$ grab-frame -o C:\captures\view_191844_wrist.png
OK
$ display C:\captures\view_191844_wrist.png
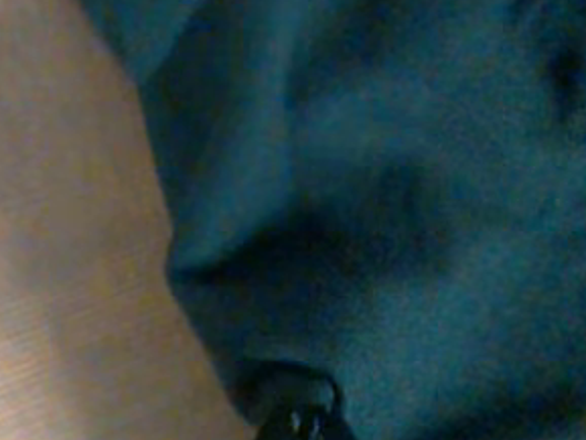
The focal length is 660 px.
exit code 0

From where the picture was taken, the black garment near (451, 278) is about 19.1 centimetres away.
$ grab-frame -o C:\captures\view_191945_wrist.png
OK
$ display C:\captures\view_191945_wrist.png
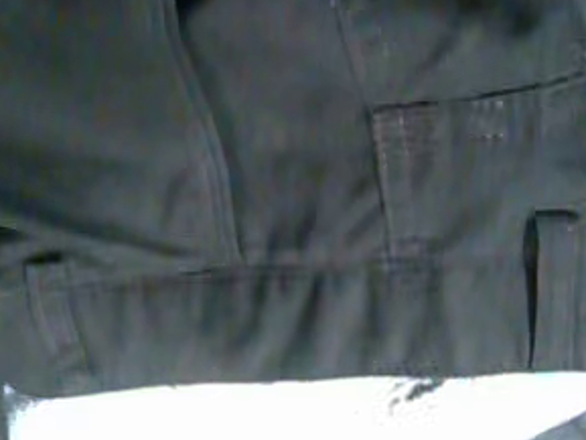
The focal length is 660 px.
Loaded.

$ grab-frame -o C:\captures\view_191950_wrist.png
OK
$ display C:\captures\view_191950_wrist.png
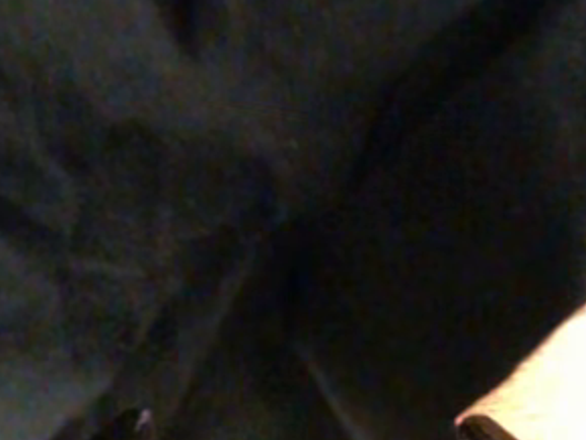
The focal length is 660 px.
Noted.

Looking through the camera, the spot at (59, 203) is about 13.2 centimetres away.
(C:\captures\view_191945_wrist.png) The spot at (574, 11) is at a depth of 21.8 centimetres.
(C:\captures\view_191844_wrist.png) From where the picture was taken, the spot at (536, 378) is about 20.2 centimetres away.
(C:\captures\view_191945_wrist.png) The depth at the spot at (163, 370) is 24.0 centimetres.
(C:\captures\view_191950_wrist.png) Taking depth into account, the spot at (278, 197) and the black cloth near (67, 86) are 4.5 centimetres apart.
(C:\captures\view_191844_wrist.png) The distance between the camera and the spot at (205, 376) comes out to 18.9 centimetres.
